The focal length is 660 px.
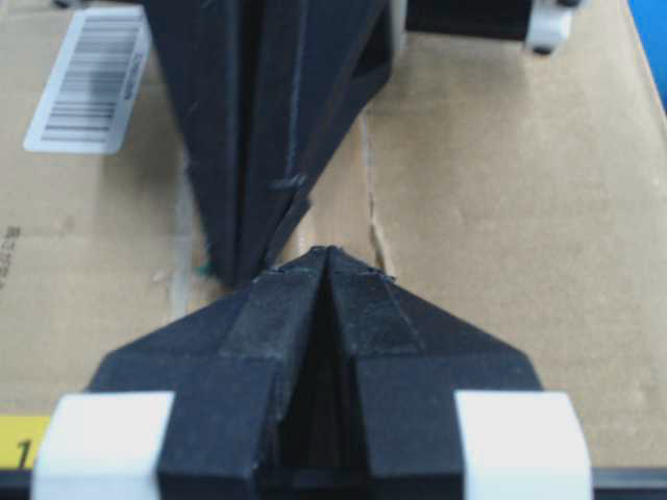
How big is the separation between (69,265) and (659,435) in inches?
5.25

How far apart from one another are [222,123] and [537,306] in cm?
7.7

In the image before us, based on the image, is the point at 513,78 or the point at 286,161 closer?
the point at 286,161

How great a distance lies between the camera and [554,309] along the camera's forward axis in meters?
0.142

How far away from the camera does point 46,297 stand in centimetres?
15.4

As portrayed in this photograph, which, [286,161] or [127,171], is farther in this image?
[127,171]

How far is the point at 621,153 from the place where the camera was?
6.23 inches

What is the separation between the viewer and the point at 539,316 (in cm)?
14.1

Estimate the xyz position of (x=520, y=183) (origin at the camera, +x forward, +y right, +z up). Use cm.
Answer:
(15.7, 4.7, 1.5)

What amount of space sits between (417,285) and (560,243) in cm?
3.3

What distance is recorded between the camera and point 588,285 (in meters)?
0.144

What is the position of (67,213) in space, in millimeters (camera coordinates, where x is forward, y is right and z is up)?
(165, -63, 8)

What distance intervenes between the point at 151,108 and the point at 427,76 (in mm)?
74

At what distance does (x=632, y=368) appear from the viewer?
13.5cm

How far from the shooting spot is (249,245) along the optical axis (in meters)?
0.126

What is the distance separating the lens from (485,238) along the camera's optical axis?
0.151 metres

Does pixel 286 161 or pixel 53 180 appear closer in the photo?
pixel 286 161

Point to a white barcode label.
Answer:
(95,78)
